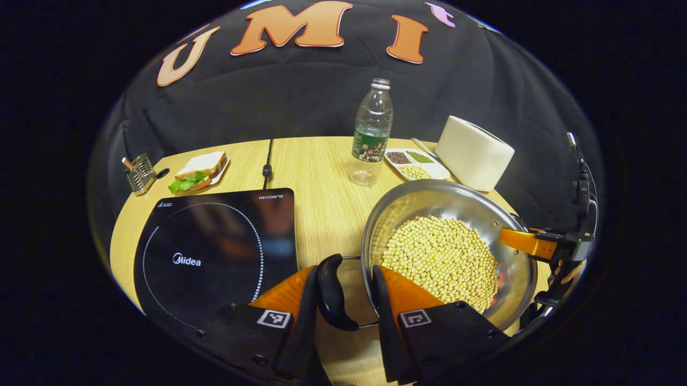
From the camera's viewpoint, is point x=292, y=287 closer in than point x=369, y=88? Yes
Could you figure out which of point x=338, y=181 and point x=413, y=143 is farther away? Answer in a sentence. Point x=413, y=143 sits farther back.
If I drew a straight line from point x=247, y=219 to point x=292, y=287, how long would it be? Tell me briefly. Estimated: 12.6 cm.
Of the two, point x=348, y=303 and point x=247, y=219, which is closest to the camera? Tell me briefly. Point x=348, y=303.
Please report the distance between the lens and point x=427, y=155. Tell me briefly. Looks like 46.2 cm.
